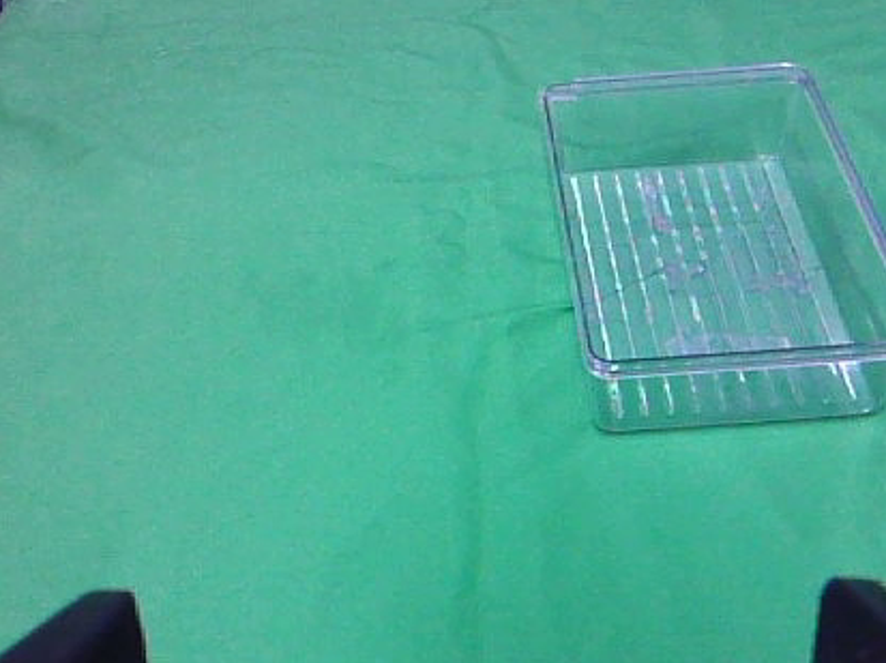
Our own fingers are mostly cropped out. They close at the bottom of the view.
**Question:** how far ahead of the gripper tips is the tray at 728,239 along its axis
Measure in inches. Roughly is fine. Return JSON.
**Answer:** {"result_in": 16}

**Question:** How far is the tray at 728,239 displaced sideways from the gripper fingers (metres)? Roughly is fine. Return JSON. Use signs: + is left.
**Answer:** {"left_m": -0.13}

